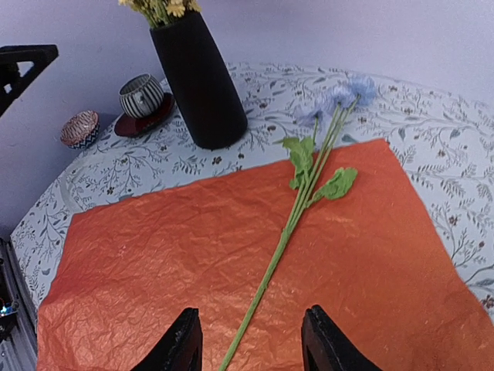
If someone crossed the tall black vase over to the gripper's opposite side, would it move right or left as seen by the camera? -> right
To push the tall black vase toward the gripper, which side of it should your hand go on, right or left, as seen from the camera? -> left
